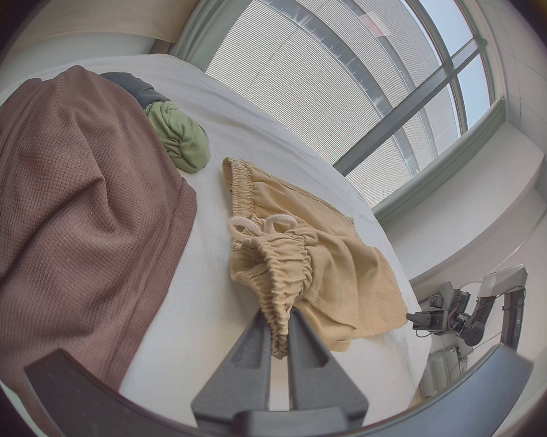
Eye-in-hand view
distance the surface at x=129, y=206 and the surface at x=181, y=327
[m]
roughly 0.102 metres
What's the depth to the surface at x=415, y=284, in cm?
Roughly 148.7 centimetres.
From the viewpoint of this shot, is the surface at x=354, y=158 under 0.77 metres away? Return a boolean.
false
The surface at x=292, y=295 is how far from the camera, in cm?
Looks like 7.0 centimetres.
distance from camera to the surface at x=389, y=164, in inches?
52.8 inches.
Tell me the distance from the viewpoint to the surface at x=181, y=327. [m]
Maybe 0.099 metres.
